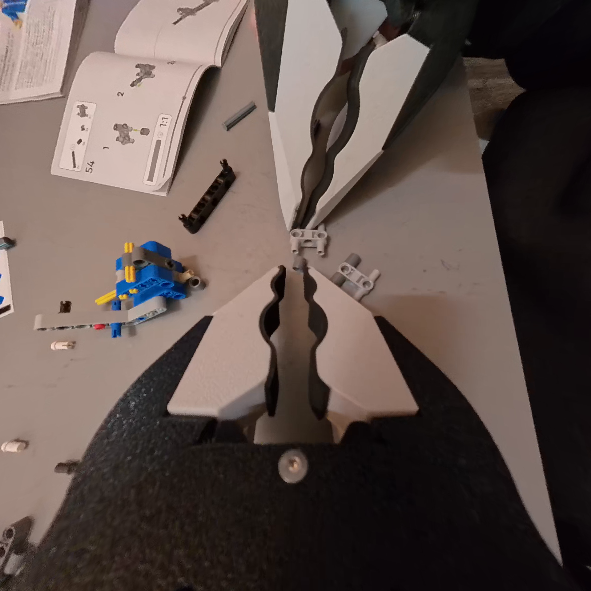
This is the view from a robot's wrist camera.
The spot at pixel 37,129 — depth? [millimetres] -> 213 millimetres.
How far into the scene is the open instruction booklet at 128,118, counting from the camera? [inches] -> 7.6 inches.
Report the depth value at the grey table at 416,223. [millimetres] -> 164 millimetres.
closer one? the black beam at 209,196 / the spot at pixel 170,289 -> The spot at pixel 170,289.
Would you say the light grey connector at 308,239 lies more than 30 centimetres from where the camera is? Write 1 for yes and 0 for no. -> 0
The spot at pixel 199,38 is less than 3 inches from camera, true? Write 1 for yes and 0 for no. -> 0
